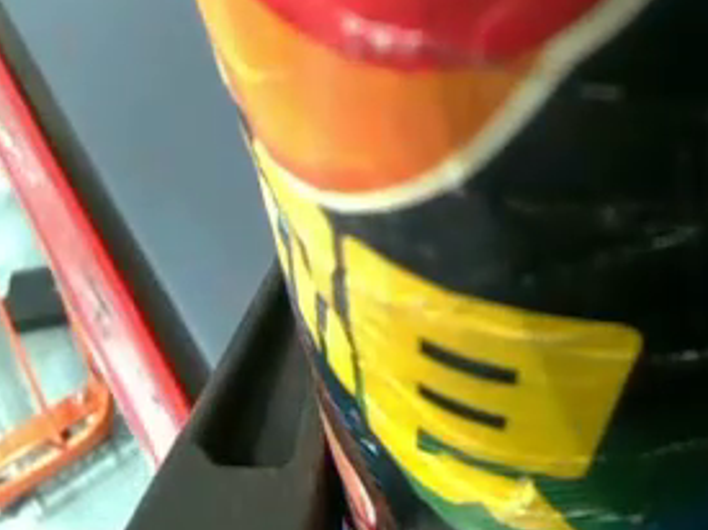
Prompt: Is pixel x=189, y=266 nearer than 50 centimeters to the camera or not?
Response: Yes.

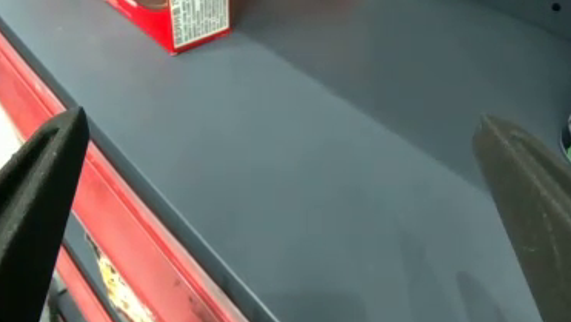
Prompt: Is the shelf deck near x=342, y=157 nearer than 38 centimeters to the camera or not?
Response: Yes.

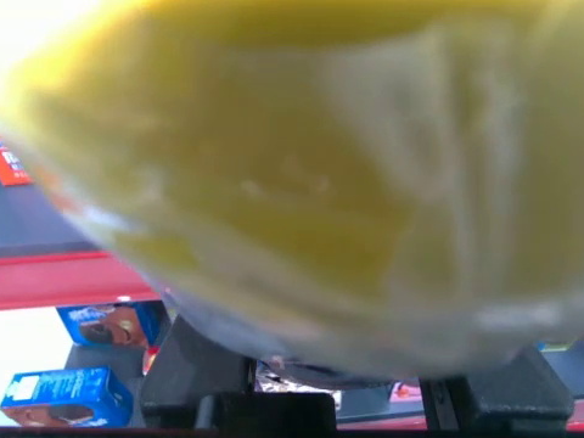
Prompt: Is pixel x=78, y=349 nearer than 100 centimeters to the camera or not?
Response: Yes.

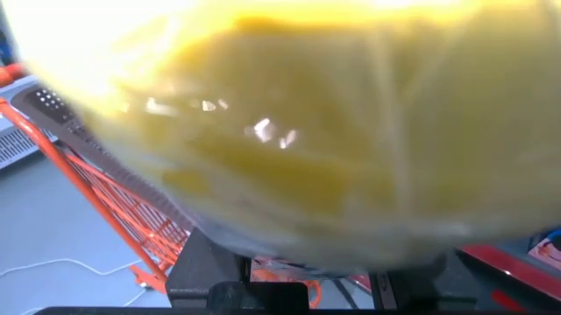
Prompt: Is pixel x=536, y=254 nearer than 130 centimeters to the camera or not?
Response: Yes.

